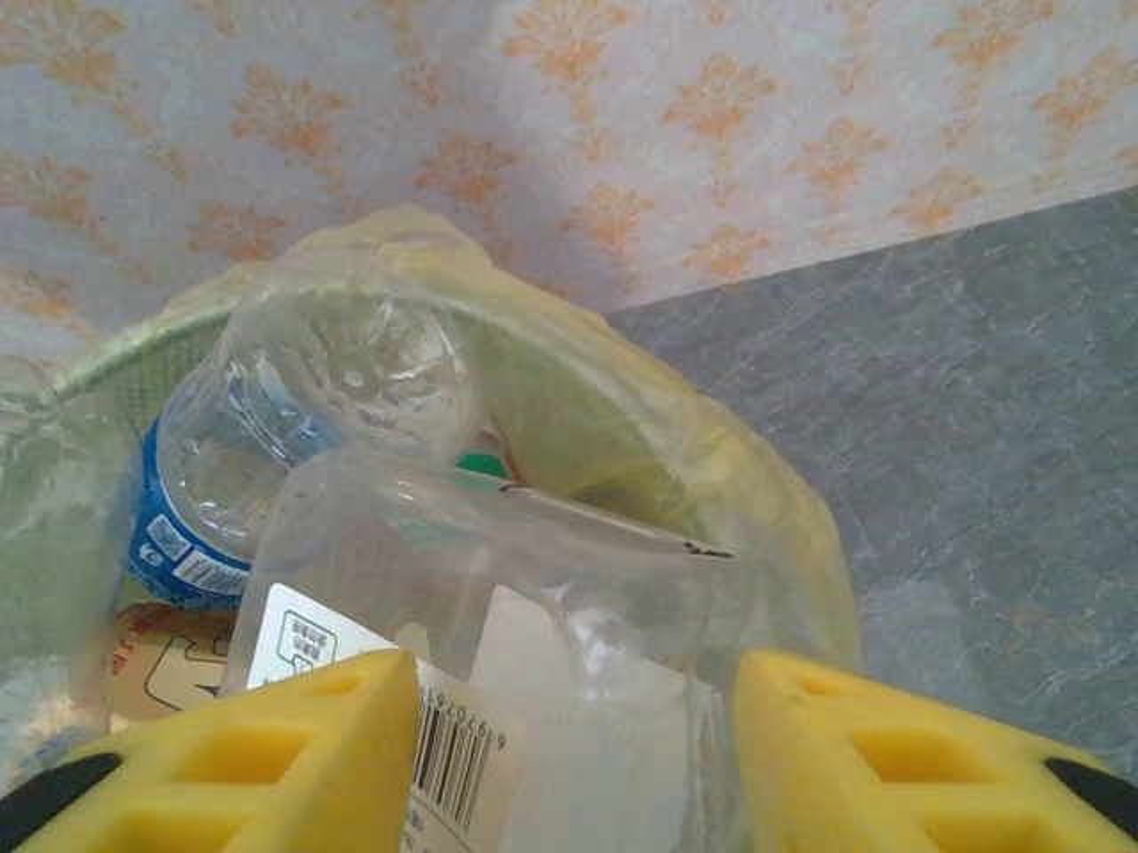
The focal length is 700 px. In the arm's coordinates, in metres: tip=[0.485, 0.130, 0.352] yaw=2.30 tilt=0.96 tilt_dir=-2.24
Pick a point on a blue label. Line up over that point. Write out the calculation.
Blue label: at (180, 567)
Going straight down, the gripper lands at: (719, 759)
Offset right in the image ≈ -0.130 m
Offset up in the image ≈ 0.041 m
Image right, in the arm's axes = (cos(yaw), sin(yaw)) = (cos(2.30), sin(2.30)) = (-0.666, 0.746)
Image up, in the arm's axes = (-sin(yaw), cos(yaw)) = (-0.746, -0.666)
Move = offset right × image right + offset up × image up = -0.130 × (-0.666, 0.746) + 0.041 × (-0.746, -0.666) = (0.056, -0.124) m
Target = tip + move = (0.485, 0.130) + (0.056, -0.124) = (0.541, 0.006) m
Distance to move = √(0.056² + (-0.124)²) = 0.136 m
Already lined up (within 0.02 m)? 0.136 ≥ 0.02, so no
